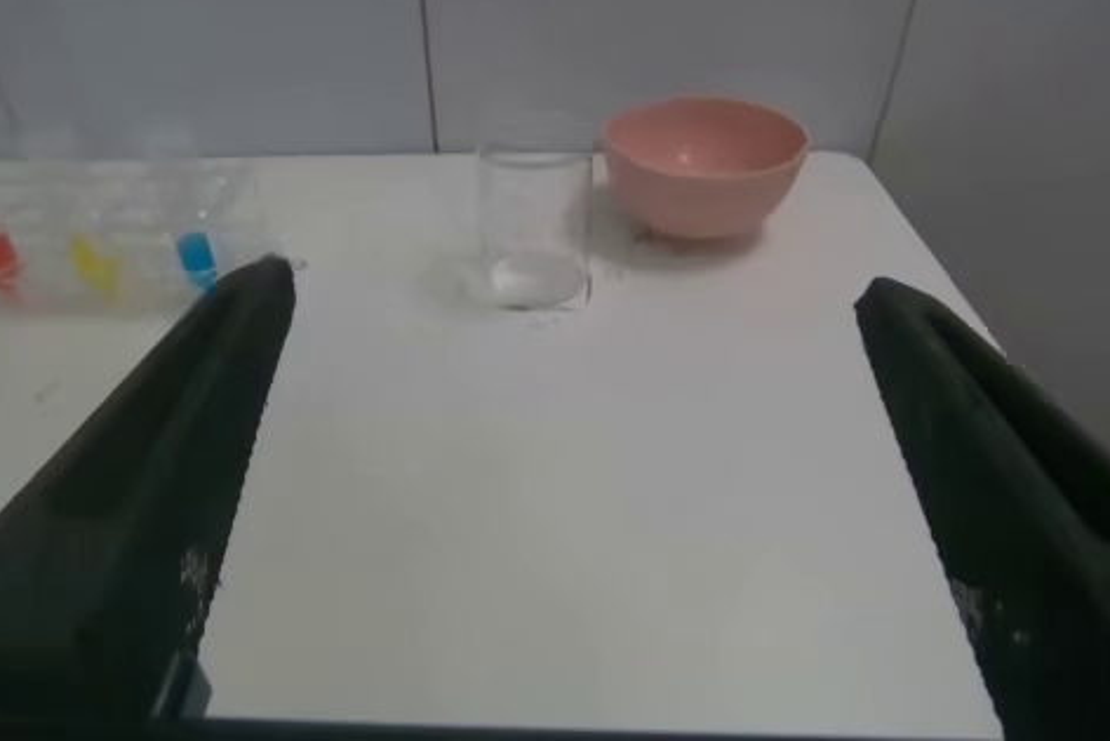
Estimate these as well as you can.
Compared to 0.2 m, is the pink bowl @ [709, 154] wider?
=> no
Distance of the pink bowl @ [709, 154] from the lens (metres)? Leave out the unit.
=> 0.618
